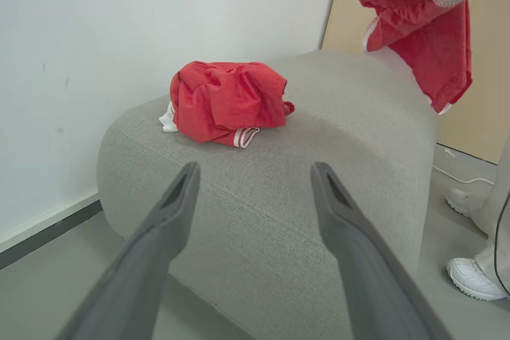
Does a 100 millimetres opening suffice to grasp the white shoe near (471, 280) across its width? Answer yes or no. yes
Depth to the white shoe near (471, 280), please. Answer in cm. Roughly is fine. 67 centimetres
